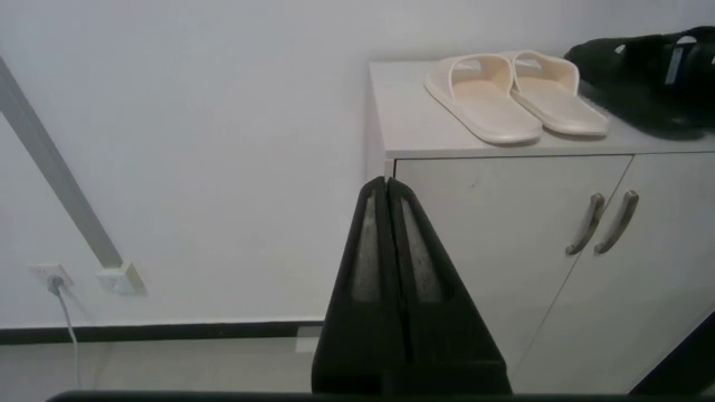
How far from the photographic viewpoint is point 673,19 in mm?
493

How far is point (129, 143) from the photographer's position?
1.766ft

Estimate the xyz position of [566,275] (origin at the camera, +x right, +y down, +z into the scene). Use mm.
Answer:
(244, 79, 413)

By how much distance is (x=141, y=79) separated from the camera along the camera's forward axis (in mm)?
484

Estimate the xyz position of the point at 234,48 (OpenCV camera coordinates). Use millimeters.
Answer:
(-157, -206, 468)

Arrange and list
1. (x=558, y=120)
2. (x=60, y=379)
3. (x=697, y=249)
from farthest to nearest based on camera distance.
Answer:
(x=60, y=379) → (x=697, y=249) → (x=558, y=120)

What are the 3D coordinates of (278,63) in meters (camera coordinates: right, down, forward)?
(-0.102, -0.192, 0.483)

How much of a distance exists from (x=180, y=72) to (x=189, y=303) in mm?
493

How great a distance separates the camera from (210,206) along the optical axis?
61.4 cm

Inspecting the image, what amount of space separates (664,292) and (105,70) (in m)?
0.775

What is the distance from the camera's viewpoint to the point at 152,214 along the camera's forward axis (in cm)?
61.9

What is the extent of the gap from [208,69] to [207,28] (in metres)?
0.052

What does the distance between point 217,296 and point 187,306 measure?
7.7 cm

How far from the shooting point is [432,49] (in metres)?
0.486

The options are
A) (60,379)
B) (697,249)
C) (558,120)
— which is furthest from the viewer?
(60,379)

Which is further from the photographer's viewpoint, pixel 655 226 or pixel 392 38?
pixel 392 38

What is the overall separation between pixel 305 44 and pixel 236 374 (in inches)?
27.06

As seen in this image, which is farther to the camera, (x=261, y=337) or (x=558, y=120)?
(x=261, y=337)

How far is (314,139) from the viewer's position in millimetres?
549

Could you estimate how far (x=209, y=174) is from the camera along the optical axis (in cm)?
57.6

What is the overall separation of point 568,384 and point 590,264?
308 mm

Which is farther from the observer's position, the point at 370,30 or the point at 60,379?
the point at 60,379

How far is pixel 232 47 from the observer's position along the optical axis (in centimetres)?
46.7
